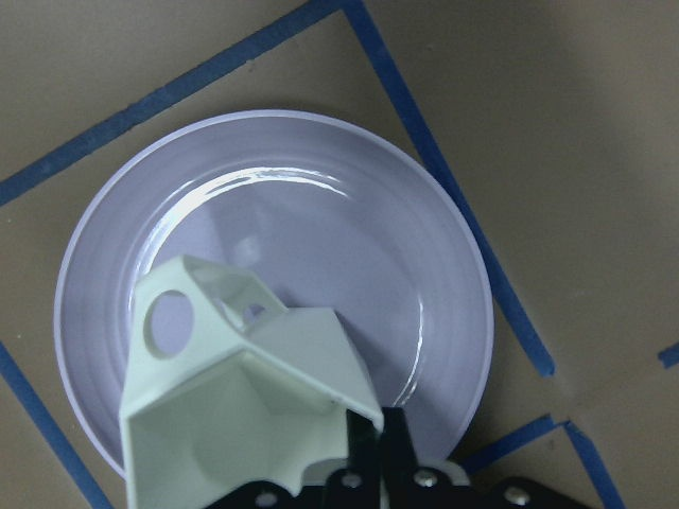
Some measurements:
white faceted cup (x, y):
[240, 392]
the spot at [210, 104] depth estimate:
233 millimetres.
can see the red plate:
No.
